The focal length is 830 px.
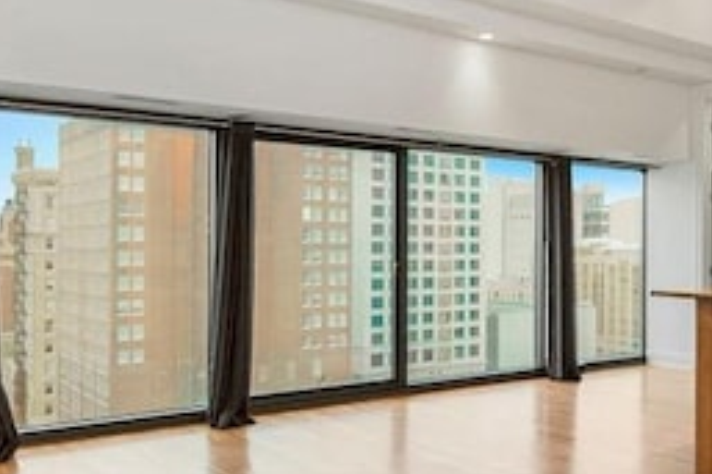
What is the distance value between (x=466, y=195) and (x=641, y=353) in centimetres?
248

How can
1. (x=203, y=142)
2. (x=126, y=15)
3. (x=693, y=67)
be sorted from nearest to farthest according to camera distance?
1. (x=126, y=15)
2. (x=203, y=142)
3. (x=693, y=67)

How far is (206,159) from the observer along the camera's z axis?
5718 millimetres

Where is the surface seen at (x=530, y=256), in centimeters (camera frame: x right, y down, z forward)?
(158, 17, 726)

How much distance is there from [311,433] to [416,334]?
164 cm

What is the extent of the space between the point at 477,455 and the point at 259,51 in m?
2.72

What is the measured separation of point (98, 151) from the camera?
5383mm

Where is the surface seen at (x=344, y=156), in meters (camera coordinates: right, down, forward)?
(-0.05, -0.60, 6.27)

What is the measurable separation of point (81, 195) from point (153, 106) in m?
0.70

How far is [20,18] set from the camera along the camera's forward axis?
178 inches

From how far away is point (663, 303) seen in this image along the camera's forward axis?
763 cm

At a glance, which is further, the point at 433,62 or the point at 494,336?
the point at 494,336

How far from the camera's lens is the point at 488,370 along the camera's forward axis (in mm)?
6976

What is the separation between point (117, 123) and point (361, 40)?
63.2 inches

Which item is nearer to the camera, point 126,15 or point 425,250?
point 126,15

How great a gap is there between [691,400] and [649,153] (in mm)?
2346

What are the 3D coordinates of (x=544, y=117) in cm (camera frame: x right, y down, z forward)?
(151, -94, 645)

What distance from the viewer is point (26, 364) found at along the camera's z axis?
518cm

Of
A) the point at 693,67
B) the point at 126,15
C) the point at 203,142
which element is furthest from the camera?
the point at 693,67

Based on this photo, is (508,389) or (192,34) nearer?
(192,34)

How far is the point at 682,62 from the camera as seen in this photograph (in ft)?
22.6

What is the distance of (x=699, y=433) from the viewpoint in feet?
12.6

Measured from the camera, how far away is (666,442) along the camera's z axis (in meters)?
4.63
